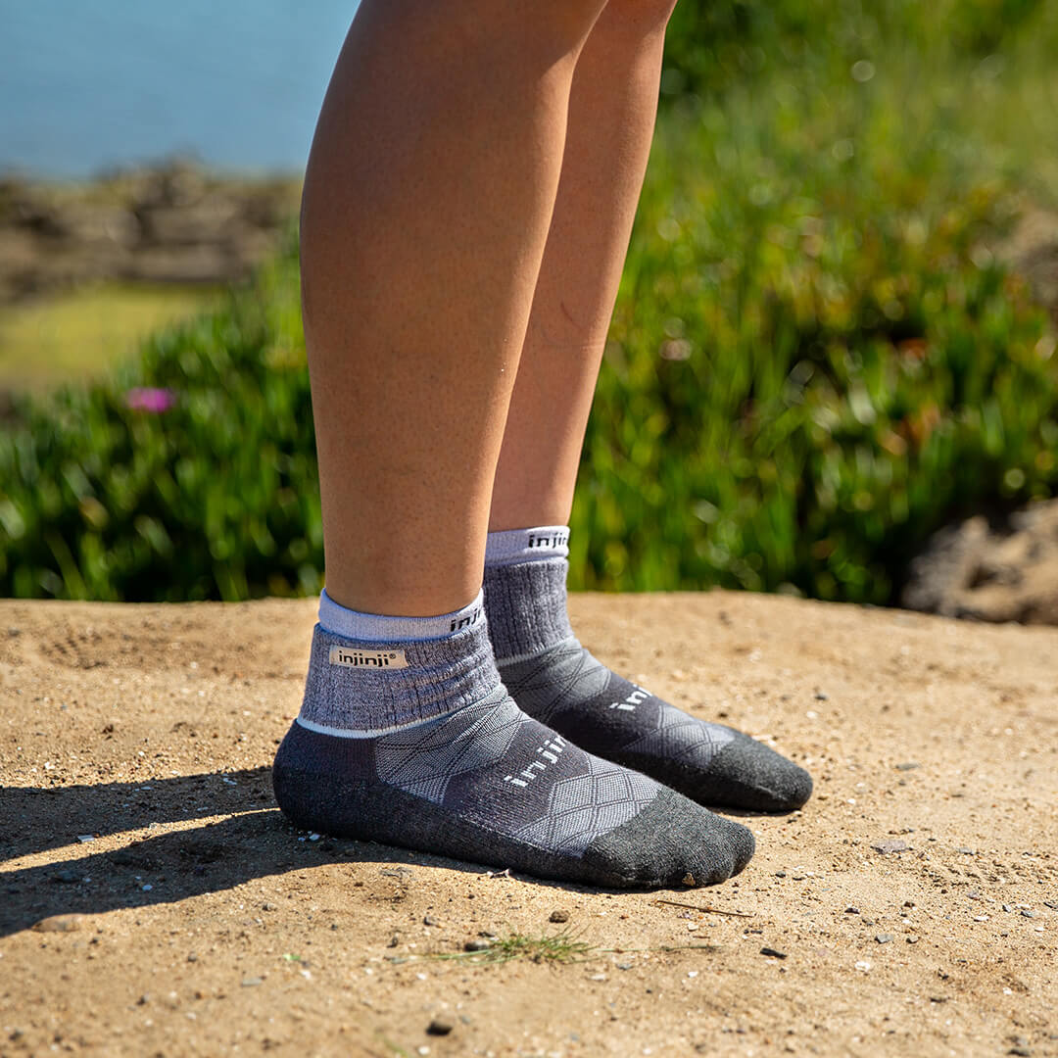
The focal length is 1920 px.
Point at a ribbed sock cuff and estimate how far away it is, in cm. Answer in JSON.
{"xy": [395, 674], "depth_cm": 96.4}
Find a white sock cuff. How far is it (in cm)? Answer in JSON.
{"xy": [396, 624], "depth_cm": 94.8}
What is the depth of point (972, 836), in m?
1.08
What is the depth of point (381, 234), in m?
0.89
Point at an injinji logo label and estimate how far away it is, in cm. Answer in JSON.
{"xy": [367, 658], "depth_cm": 95.9}
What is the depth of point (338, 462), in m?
0.92
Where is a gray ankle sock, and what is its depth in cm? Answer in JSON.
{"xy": [476, 764], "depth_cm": 98.6}
